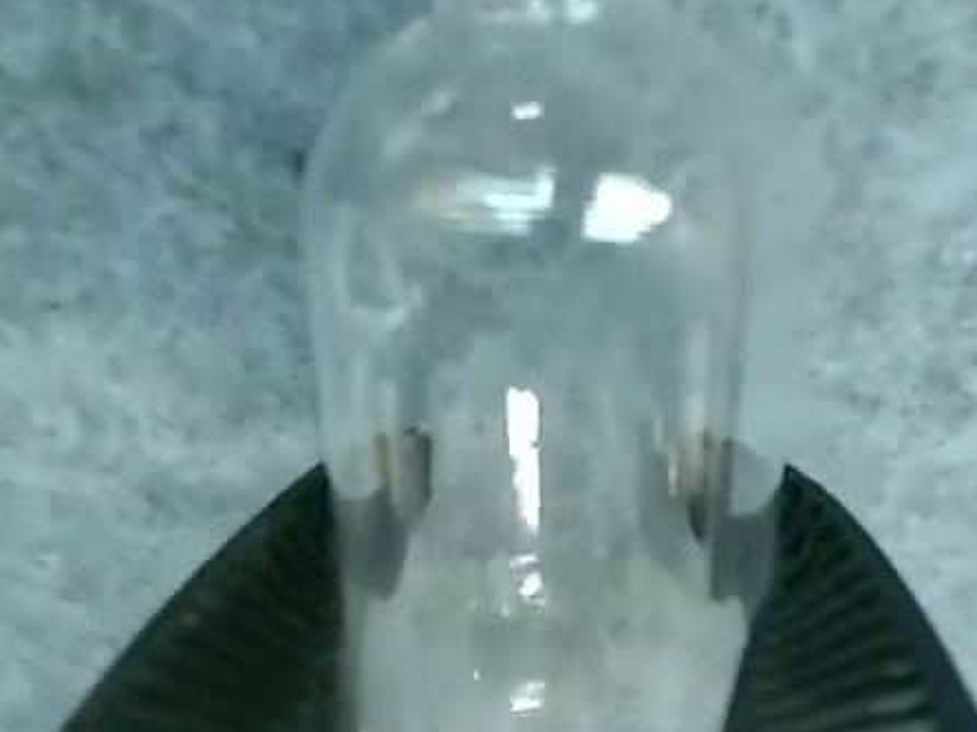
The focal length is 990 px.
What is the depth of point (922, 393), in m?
0.117
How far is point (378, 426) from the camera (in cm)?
11.2
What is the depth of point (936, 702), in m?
0.080
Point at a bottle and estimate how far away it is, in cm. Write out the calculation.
Position in the image: (528, 184)
Endpoints: (308, 284), (747, 272)
Span in pixels = √((747 - 308)² + (284 - 272)²) = 439 px
Physical span ≈ 4.9 cm
Depth = focal length · physical span / span in pixels = 990 · 4.9 / 439 = 11.1 cm
